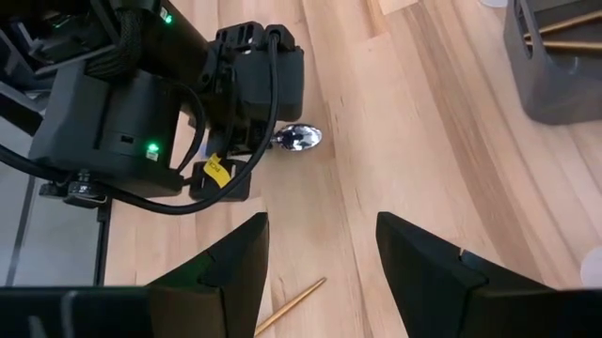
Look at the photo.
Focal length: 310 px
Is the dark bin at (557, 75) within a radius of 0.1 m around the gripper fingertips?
No.
